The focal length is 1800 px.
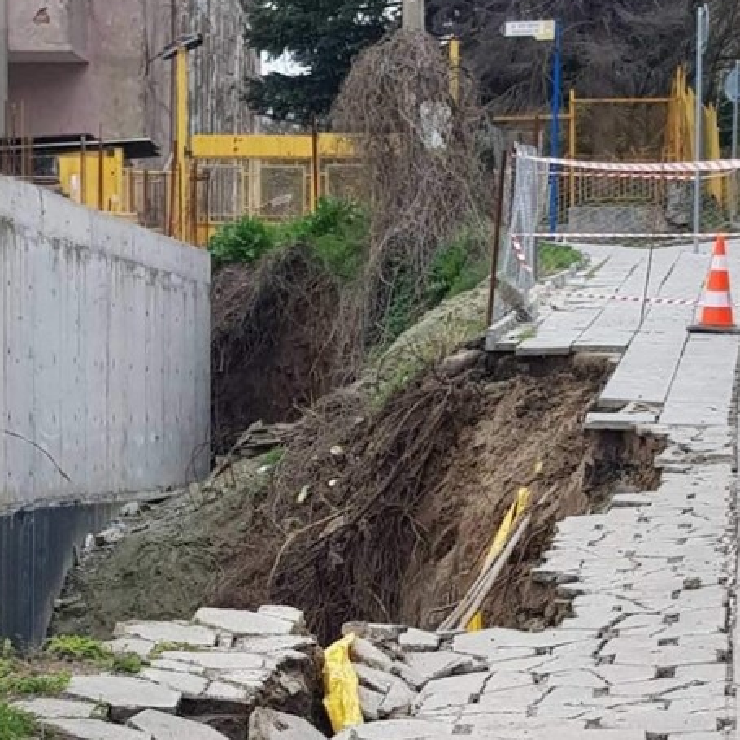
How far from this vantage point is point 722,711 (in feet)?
20.5

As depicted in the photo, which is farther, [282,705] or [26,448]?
[26,448]

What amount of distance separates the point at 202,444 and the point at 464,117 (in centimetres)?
509

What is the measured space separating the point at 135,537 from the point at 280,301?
25.0ft

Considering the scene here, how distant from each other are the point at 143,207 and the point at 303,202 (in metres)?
3.99

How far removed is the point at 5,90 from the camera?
29.1 meters

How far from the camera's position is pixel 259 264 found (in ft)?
78.1

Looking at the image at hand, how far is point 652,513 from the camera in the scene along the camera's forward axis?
9832 millimetres

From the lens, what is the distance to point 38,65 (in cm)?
3099

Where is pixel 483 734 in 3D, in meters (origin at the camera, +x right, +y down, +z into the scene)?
(0.40, 1.28, 6.29)

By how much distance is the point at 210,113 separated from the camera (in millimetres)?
44422

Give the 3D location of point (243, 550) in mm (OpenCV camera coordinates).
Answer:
(-1038, 1477, 14712)

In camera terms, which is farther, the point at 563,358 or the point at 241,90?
the point at 241,90

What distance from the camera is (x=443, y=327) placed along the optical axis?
16.2 metres

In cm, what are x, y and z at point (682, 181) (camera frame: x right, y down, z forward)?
(459, -277, 2639)

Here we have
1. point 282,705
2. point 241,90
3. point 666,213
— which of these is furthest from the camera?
point 241,90

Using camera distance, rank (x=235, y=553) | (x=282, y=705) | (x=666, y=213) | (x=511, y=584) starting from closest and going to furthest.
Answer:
1. (x=282, y=705)
2. (x=511, y=584)
3. (x=235, y=553)
4. (x=666, y=213)

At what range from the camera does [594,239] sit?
2361cm

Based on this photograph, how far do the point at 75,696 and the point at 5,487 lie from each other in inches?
271

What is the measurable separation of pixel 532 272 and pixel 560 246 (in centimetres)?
415

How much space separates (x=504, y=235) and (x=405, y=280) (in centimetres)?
414

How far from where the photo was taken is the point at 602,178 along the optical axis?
2488 centimetres
